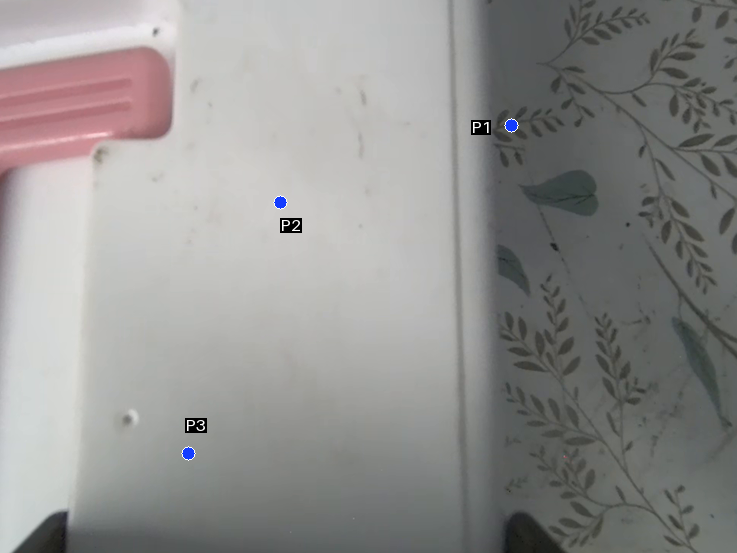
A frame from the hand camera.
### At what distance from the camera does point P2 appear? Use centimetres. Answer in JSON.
{"answer_cm": 8.7}

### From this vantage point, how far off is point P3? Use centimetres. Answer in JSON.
{"answer_cm": 8.1}

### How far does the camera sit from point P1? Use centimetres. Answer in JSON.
{"answer_cm": 23.2}

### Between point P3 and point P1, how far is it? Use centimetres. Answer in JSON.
{"answer_cm": 19.7}

